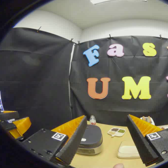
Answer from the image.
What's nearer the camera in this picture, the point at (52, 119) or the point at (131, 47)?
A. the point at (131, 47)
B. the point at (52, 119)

A

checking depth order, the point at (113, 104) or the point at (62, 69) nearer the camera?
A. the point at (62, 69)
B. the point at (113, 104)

B

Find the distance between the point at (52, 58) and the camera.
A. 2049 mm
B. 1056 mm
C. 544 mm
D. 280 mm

B

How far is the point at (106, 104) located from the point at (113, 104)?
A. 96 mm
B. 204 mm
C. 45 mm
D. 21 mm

A

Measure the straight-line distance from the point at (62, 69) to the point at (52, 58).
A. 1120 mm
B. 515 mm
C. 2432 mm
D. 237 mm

D

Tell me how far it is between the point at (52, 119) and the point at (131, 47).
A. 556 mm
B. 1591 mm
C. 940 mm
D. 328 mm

B

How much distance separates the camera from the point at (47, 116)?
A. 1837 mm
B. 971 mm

B

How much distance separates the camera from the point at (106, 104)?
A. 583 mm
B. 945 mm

B

